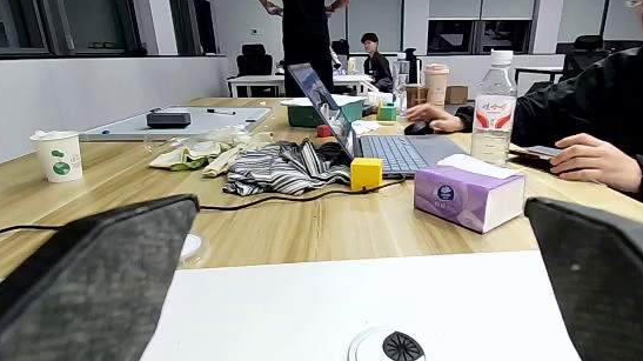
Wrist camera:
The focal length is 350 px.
Question: Does a 3 in opening suffice to grasp the yellow block at (366, 168) across its width?
(A) No (B) Yes
Answer: B

Question: distance camera the purple box at (473, 200)
(A) 9 in (B) 4 in (C) 17 in (D) 33 in
Answer: C

